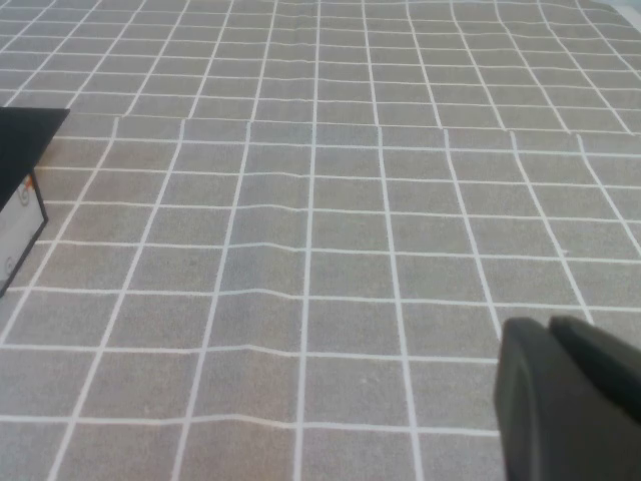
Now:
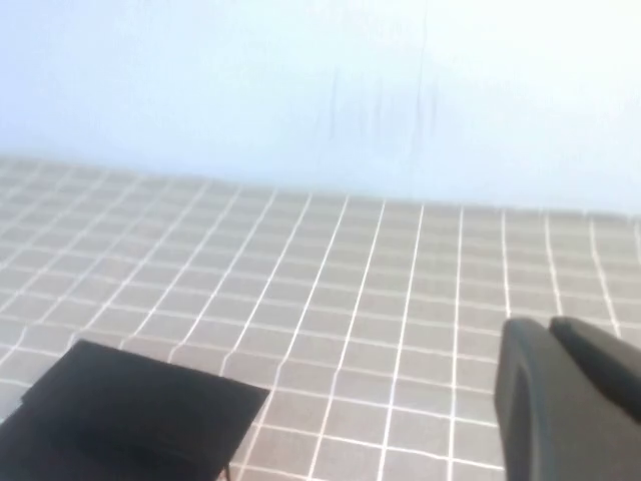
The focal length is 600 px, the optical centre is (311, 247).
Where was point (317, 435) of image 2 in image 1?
[166, 172]
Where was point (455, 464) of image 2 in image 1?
[315, 180]
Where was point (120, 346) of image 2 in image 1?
out of view
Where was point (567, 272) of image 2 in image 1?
[428, 33]
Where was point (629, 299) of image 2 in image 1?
[488, 49]
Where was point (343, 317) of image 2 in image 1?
[192, 80]
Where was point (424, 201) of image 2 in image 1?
out of view
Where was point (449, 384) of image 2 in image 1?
[309, 123]
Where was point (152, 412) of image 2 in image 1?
out of view
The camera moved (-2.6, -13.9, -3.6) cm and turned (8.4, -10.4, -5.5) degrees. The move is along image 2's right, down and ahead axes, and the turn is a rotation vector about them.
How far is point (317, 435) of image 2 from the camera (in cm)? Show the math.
Match in image 1: (166, 172)
Lens distortion: small
Without the rotation = (166, 172) rotated by (-8.4, 10.4, 5.5) degrees = (282, 253)
Disparity in y = 253 - 435 = -182 px
Pixels from centre = 253 - 247 = 6 px
Depth = (focal length · move down - pixels from centre · move ahead) / disparity = (600 · (-13.9) - 6 · (-3.6)) / (-182) = (-8340 - (-21.6)) / (-182) = -8318.4 / (-182) = 45.7 cm
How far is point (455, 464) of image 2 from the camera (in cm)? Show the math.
Match in image 1: (315, 180)
Lens distortion: small
Without the rotation = (315, 180) rotated by (-8.4, 10.4, 5.5) degrees = (427, 274)
Disparity in y = 274 - 464 = -190 px
Pixels from centre = 274 - 247 = 27 px
Depth = (focal length · move down - pixels from centre · move ahead) / disparity = (600 · (-13.9) - 27 · (-3.6)) / (-190) = (-8340 - (-97.2)) / (-190) = -8242.8 / (-190) = 43.4 cm
